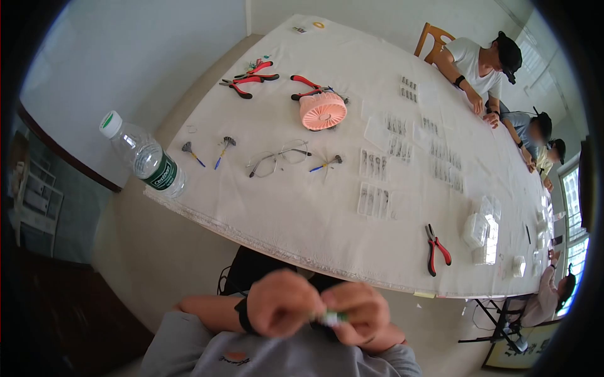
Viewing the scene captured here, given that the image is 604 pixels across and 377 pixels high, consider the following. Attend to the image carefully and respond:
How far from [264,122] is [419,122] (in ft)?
1.46

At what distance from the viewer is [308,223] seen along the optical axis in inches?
13.63

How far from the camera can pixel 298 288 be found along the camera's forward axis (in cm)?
13.9

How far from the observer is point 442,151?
1.472 ft

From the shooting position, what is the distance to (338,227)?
34.6 cm

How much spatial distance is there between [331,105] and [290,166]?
141 millimetres

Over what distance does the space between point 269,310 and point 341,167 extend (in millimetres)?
308

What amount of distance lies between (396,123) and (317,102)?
0.27m

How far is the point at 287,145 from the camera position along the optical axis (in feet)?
1.26

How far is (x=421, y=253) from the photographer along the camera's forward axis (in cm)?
34.3

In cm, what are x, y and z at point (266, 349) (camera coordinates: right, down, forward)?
(-4.4, 21.8, 18.1)

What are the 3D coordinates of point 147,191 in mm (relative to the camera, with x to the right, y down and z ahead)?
(-333, 15, 324)

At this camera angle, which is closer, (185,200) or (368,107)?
(185,200)

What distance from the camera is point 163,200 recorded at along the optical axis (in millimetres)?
323

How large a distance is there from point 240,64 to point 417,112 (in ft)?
1.84

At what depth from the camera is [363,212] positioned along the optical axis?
1.185 feet

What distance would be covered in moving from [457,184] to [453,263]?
22.1cm

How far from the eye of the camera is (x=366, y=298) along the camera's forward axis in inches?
5.69

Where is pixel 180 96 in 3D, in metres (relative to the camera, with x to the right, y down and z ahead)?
(-1.071, -0.789, 1.351)

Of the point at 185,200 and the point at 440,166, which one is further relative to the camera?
the point at 440,166

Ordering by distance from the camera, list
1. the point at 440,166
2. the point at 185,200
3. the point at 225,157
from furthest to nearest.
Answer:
the point at 440,166
the point at 225,157
the point at 185,200

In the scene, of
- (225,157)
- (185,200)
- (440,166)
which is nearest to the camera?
(185,200)
